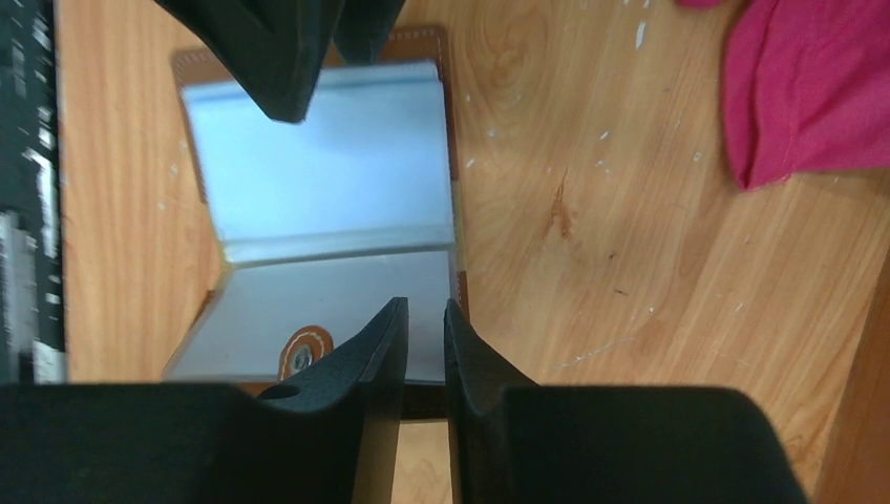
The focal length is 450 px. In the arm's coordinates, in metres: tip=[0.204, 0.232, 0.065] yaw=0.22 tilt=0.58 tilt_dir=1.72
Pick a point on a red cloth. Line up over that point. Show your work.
Red cloth: at (807, 51)
Going straight down, the gripper lands at: (422, 277)
Error right in the picture ≈ 0.143 m
Error up in the picture ≈ 0.085 m
Picture right, in the arm's axes = (cos(yaw), sin(yaw)) = (cos(0.22), sin(0.22)) = (0.976, 0.218)
Picture up, in the arm's axes = (-sin(yaw), cos(yaw)) = (-0.218, 0.976)
Move = error right × picture right + error up × picture up = 0.143 × (0.976, 0.218) + 0.085 × (-0.218, 0.976) = (0.121, 0.114) m
New position = tip + move = (0.204, 0.232) + (0.121, 0.114) = (0.325, 0.346) m
Length of the move = √(0.121² + 0.114²) = 0.166 m
Lined up already (within 0.02 m)? 0.166 ≥ 0.02, so no
